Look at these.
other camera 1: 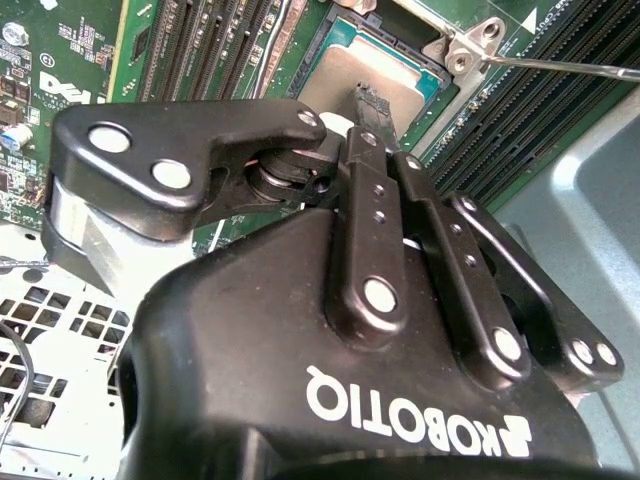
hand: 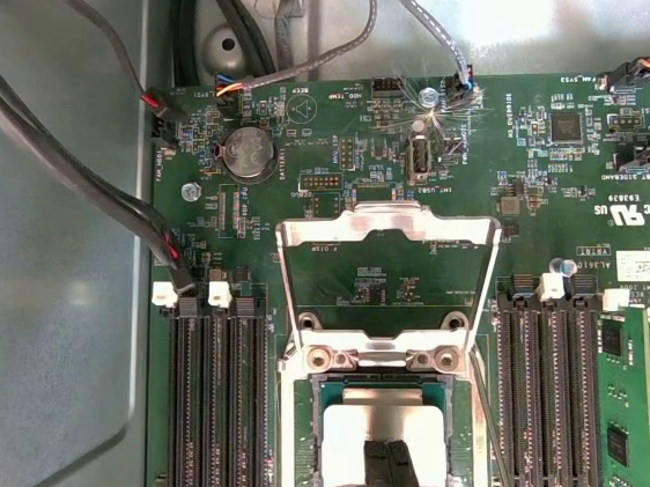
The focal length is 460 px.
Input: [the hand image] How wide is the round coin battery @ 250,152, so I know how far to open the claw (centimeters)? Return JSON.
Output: {"value_cm": 2.2}
